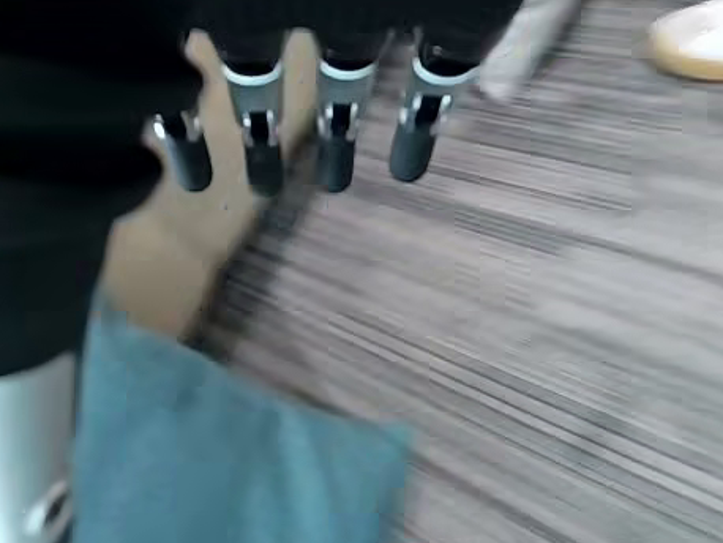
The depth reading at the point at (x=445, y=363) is 54.5 cm.
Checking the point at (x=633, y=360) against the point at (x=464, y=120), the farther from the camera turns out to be the point at (x=464, y=120).
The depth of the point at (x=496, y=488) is 49.0 cm.
